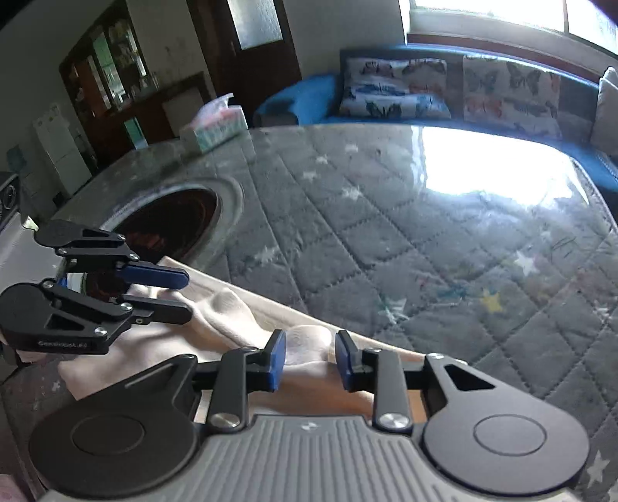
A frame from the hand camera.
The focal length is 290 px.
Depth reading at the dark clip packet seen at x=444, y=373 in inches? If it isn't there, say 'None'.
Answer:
None
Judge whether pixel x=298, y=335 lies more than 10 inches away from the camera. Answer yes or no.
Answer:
no
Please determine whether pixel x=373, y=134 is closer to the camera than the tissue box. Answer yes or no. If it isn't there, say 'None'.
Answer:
yes
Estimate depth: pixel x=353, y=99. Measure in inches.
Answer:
Depth: 52.2 inches.
